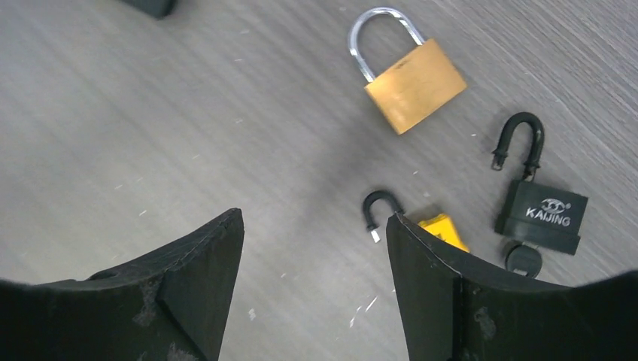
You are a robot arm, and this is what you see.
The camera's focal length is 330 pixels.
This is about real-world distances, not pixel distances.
Query: how far away is the point at column 370, row 71 from the point at column 560, row 111
Result: Roughly 16.2 cm in a straight line.
Query: Find the depth of the point at column 560, row 111.
Result: Roughly 26.8 cm.
Query: What distance is there between the point at column 612, row 274 and the point at column 618, row 19?
Result: I get 21.0 cm.
Query: What depth would a depth sensor at the camera report for the point at column 210, row 65?
Result: About 29.3 cm from the camera.
Query: how far between the point at column 444, row 180 and the point at column 210, row 65
Result: Around 23.2 cm.
Query: Estimate the camera's range to the point at column 612, row 274.
Result: Roughly 27.6 cm.
Query: Depth estimate for the point at column 34, row 53, please.
Result: I'd estimate 30.8 cm.
